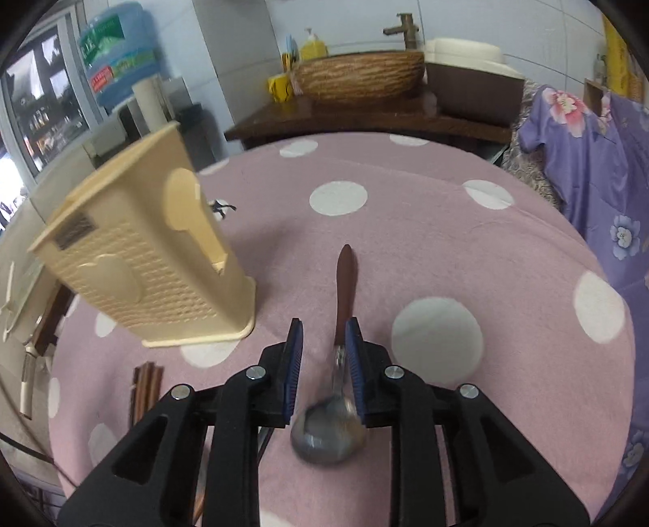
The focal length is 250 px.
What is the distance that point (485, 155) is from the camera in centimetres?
46.9

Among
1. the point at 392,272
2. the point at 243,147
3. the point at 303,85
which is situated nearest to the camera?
the point at 392,272

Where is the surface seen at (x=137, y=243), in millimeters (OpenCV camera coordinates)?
(-95, -10, 102)

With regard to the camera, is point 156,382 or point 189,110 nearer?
point 156,382

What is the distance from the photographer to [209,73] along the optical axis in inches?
21.80

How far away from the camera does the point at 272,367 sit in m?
0.081

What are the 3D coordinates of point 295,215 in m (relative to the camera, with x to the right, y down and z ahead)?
(-0.032, -0.053, 0.279)

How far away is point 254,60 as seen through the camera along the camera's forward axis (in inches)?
26.18

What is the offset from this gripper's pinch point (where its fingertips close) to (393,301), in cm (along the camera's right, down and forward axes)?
(5.3, -0.7, 5.4)

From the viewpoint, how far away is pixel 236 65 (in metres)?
0.608

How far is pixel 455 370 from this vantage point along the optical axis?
13.8 centimetres

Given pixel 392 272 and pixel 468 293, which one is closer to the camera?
pixel 468 293

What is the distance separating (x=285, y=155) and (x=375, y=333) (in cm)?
34.2

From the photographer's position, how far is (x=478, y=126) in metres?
0.396

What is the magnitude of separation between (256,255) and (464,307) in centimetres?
19.8

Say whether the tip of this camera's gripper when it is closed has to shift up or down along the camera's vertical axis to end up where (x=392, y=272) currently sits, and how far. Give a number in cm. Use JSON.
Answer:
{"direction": "up", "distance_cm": 2.8}

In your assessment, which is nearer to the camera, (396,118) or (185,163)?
(185,163)

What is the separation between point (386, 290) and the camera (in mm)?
191

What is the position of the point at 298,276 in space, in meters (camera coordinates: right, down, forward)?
(-0.022, 0.012, 0.219)

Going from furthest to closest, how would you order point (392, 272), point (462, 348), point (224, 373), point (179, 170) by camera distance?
point (392, 272) → point (224, 373) → point (462, 348) → point (179, 170)

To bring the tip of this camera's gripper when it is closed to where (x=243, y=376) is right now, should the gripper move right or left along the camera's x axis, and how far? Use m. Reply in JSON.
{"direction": "left", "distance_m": 0.027}

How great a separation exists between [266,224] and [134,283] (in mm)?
174

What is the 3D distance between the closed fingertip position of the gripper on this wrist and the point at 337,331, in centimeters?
4.8

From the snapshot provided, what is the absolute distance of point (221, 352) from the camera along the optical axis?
18.2cm

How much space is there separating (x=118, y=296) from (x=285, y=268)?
5.84 inches

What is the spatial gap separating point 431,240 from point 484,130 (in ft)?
1.319

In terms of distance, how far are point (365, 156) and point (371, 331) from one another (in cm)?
26.9
